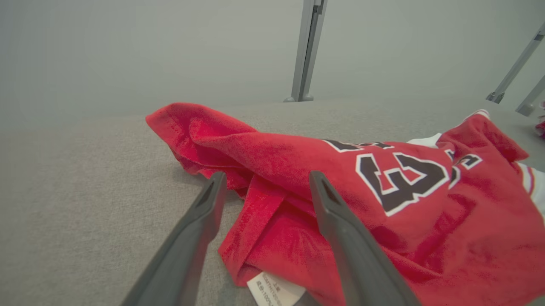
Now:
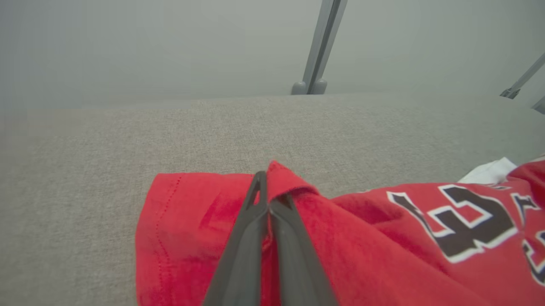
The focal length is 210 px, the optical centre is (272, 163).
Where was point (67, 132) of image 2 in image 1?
[106, 130]
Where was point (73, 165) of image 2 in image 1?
[112, 147]
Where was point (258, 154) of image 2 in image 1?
hidden
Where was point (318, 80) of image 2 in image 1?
[305, 96]
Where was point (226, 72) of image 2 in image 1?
[225, 92]
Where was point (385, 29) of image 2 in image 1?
[359, 48]
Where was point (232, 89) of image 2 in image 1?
[231, 106]
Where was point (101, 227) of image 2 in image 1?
[131, 176]
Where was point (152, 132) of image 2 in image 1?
hidden
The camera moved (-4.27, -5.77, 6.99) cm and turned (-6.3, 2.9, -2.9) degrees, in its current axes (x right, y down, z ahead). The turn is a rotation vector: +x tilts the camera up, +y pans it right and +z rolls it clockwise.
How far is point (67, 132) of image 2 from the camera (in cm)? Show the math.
In image 1: (106, 130)
Lens distortion: too large to triangulate
Depth by eye ≈ 19.0 cm
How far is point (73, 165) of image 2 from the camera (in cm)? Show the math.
In image 1: (112, 147)
Lens distortion: too large to triangulate
Depth by eye ≈ 16.3 cm
